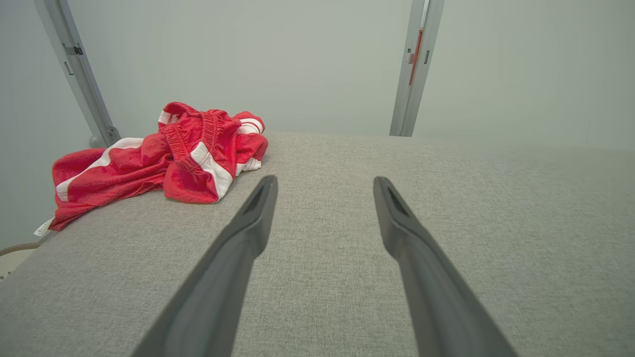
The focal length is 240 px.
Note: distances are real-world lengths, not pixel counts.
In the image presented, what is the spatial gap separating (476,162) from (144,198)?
1.583 ft

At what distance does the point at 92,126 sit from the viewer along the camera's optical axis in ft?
2.356

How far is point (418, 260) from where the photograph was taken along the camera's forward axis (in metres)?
0.068

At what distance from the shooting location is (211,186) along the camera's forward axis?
0.284m

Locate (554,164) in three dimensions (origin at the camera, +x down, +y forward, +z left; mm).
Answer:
(-8, 388, -394)

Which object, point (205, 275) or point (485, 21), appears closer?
point (205, 275)

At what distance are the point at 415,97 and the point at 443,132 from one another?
0.506ft

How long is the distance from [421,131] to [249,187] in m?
0.653

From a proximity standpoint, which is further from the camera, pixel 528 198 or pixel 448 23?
pixel 448 23

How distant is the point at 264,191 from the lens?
95 millimetres

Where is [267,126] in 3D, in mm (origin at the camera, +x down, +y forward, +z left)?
(-145, 813, 167)

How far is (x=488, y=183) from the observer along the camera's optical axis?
32.8 centimetres

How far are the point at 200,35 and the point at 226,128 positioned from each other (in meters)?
0.525

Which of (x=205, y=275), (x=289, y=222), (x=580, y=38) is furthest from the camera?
(x=580, y=38)

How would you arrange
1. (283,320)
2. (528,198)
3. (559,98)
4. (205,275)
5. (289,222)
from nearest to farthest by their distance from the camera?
1. (205,275)
2. (283,320)
3. (289,222)
4. (528,198)
5. (559,98)

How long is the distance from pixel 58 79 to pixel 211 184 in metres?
0.706

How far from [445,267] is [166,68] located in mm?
903

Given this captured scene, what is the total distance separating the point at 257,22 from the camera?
2.160 feet

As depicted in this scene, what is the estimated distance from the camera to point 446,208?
0.283 metres

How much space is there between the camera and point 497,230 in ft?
0.834

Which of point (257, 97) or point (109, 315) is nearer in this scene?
point (109, 315)

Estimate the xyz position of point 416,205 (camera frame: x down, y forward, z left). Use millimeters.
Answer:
(42, 287, -118)

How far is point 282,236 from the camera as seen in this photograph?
0.247 m
